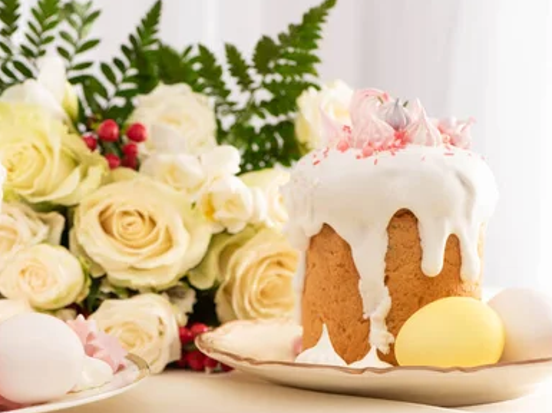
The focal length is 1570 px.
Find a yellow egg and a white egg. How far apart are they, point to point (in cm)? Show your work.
Yellow egg: pixel (452, 334), depth ≈ 88.3 cm
White egg: pixel (32, 359), depth ≈ 79.4 cm
Offset across the image ≈ 22.9 cm
Depth offset = 88.3 − 79.4 = 8.9 cm
Distance = √(offset across the image² + depth offset²) = √(22.9² + 8.9²) = 24.6 cm
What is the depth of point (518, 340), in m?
0.90
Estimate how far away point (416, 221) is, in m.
0.93
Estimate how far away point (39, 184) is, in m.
1.05
